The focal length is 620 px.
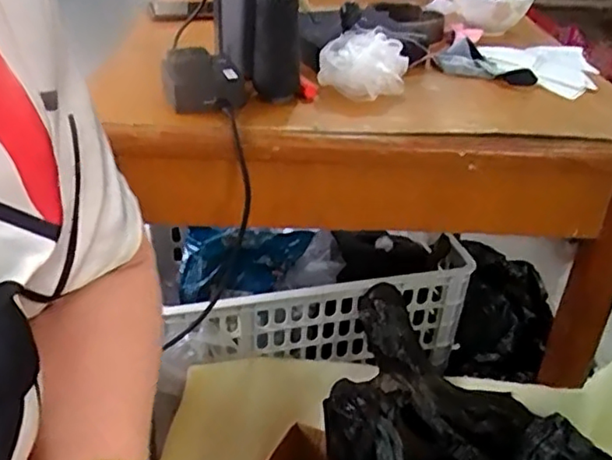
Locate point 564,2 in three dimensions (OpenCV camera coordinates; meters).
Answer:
(0.506, -0.444, 1.218)

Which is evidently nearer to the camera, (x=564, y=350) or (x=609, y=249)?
(x=609, y=249)

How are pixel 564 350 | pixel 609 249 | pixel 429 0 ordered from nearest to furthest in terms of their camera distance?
pixel 609 249 < pixel 564 350 < pixel 429 0

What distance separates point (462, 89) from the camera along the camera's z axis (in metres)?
0.713

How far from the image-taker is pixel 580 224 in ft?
2.136

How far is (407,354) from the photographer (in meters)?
0.864

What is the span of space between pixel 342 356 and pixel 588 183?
492 mm

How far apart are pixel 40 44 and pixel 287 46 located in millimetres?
410

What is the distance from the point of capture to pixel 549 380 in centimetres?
79.8

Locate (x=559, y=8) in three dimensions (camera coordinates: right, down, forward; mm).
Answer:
(513, -448, 1261)

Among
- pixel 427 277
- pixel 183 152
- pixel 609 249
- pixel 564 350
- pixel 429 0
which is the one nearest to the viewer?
pixel 183 152

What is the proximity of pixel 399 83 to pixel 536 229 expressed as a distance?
21.4 cm

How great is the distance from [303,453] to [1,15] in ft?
2.207

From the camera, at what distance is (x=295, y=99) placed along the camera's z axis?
2.152 ft

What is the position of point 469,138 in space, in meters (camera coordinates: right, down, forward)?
(0.158, -0.089, 0.604)

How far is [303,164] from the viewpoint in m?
0.612

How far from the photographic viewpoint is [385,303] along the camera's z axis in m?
0.870

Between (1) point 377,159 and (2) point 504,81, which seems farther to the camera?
(2) point 504,81

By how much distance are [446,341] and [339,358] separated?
0.594 feet

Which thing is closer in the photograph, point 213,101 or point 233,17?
point 213,101

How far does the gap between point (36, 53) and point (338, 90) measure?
18.05 inches

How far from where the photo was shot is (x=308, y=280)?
961mm

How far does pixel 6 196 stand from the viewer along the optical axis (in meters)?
0.233
